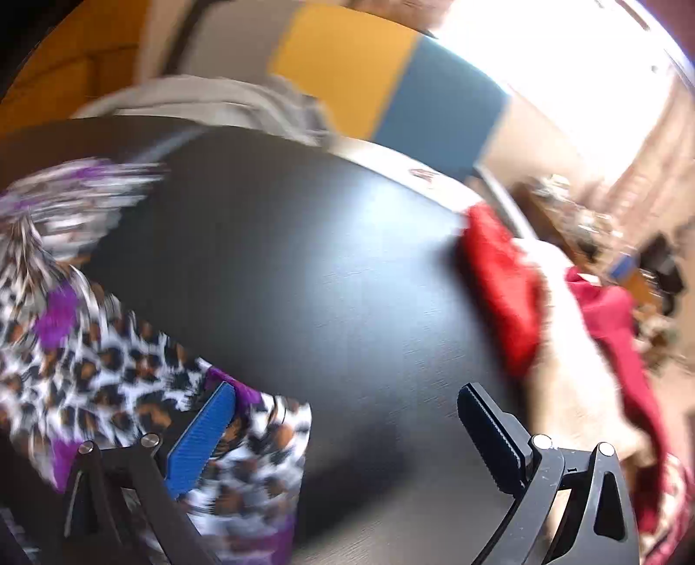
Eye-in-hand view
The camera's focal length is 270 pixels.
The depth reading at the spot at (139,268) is twenty-two centimetres.
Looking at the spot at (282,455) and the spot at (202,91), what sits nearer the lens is the spot at (282,455).
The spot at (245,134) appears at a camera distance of forty-four centimetres.
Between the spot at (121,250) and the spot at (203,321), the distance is fourteen centimetres.
